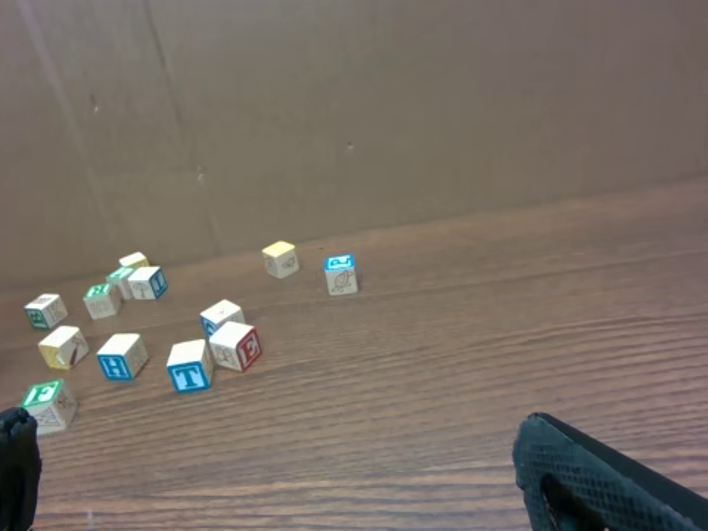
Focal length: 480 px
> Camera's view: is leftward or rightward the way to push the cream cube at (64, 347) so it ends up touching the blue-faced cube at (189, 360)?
rightward
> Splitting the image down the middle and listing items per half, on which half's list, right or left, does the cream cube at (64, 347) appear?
left
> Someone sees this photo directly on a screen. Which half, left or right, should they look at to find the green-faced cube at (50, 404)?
left
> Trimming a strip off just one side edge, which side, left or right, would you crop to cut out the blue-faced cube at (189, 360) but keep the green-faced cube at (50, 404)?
right
